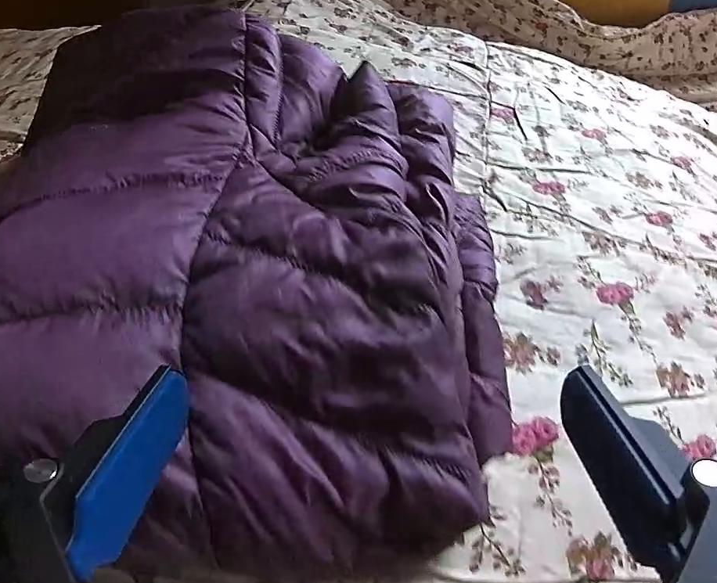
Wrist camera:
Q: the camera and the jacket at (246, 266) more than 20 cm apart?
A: Nope
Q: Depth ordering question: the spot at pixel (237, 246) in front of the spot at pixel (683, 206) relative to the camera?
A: Yep
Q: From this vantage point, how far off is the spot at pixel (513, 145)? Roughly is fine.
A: Roughly 38 cm
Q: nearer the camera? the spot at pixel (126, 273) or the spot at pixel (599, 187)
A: The spot at pixel (126, 273)
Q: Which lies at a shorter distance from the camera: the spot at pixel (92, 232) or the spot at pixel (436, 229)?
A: The spot at pixel (92, 232)
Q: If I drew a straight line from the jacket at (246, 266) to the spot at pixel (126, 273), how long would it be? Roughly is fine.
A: Roughly 4 cm
